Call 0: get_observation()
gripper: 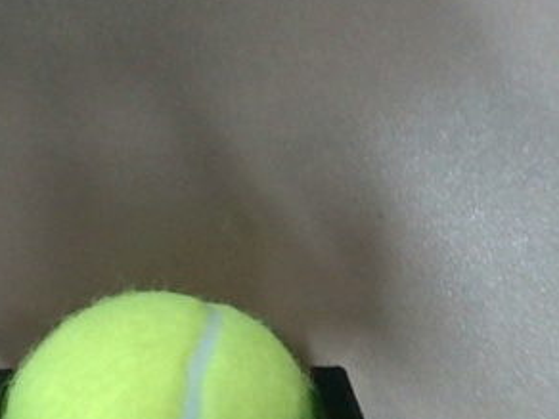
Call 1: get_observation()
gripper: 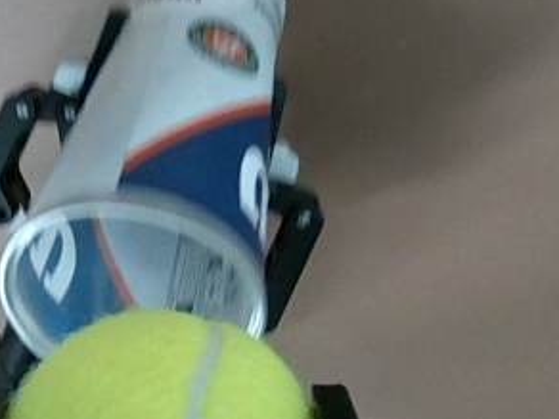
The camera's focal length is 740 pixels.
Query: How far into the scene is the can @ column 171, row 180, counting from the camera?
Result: 216 mm.
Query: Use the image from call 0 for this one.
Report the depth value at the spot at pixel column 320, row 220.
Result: 164 mm.
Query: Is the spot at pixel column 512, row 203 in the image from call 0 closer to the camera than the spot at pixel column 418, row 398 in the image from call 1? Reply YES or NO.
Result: YES.
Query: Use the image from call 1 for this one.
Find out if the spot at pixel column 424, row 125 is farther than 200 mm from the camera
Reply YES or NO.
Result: YES.
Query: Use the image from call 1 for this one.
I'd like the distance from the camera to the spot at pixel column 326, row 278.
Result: 524 mm.
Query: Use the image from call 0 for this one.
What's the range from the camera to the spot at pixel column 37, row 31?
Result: 160 mm.
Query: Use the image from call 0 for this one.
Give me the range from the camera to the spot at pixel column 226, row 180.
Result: 164 mm.
